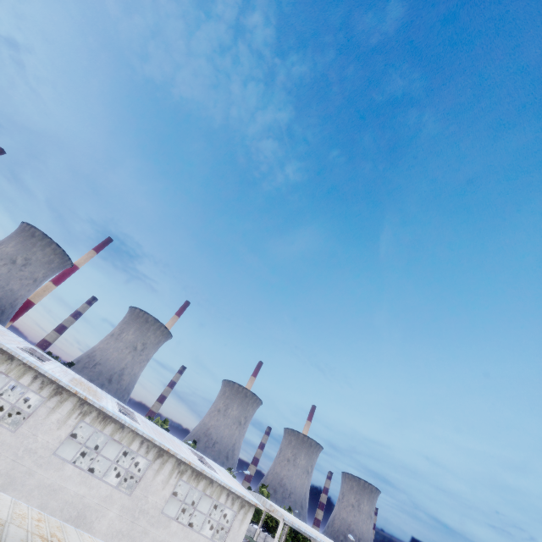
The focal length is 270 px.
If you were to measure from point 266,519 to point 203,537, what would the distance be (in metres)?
61.1

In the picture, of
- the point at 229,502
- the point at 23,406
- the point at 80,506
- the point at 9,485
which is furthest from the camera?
the point at 23,406

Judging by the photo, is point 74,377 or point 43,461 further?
point 74,377

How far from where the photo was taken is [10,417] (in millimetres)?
26828

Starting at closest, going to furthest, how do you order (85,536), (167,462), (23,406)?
1. (85,536)
2. (167,462)
3. (23,406)

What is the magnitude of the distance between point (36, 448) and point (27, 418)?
1.79 metres

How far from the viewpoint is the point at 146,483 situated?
18266 mm

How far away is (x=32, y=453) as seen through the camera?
619 inches

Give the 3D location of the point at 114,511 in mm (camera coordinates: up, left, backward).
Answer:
(-15006, 9766, -16938)

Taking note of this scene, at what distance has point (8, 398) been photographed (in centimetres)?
2700

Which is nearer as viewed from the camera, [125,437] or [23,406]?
[125,437]

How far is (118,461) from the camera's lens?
99.2 feet

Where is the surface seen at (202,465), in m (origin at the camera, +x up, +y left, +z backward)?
(-15.59, 5.47, -21.73)

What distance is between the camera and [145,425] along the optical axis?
21.8 metres

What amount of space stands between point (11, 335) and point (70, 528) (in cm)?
1820

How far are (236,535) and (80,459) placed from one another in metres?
19.4

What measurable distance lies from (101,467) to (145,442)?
55.4ft

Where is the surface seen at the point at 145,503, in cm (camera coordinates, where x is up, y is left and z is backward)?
(-1535, 830, -1789)

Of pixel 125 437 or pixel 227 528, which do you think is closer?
pixel 125 437

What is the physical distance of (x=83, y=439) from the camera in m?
29.2

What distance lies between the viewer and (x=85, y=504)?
53.6 ft

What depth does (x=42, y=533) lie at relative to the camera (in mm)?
7215

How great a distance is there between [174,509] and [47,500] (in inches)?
729
